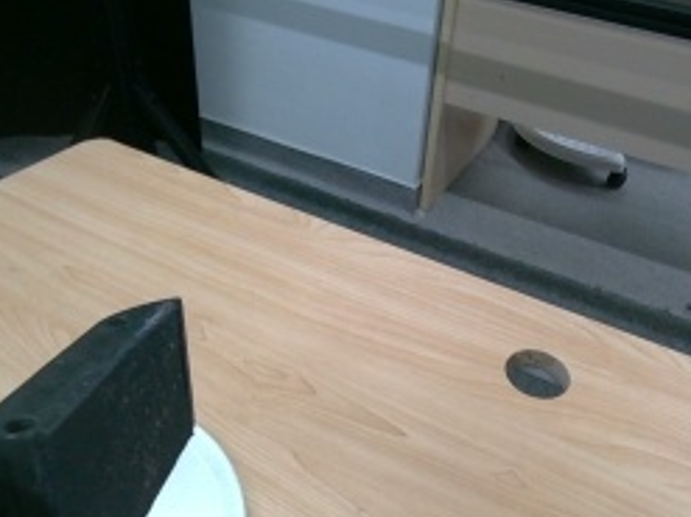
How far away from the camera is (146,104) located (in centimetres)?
152.1

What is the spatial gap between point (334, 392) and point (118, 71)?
1286mm

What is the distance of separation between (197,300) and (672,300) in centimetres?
122.7

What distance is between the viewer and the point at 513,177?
1.776m

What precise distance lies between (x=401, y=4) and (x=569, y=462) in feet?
3.947

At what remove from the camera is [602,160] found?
169.9cm

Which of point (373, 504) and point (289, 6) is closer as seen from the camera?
point (373, 504)

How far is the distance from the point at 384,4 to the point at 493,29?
0.253 meters

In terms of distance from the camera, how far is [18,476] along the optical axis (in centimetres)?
6.3

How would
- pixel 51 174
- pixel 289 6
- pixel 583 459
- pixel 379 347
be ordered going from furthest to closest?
pixel 289 6 > pixel 51 174 > pixel 379 347 > pixel 583 459

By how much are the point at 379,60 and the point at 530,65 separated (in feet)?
1.174

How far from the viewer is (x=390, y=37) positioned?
1417mm

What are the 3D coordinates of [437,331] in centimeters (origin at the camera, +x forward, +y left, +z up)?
(47.5, -7.4, -5.8)

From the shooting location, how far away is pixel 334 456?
38.2 centimetres

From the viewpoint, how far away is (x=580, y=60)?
1.251m

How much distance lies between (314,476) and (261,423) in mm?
54

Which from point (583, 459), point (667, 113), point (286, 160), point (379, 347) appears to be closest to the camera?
point (583, 459)

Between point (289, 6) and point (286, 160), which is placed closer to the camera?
point (289, 6)

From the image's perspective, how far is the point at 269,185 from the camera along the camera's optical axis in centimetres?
170.0

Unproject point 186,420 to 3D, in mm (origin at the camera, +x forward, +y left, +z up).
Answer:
(97, 25, -26)

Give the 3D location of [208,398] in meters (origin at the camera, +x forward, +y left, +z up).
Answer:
(0.417, 0.092, -0.096)

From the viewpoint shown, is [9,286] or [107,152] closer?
[9,286]

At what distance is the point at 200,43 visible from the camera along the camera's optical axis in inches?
67.57
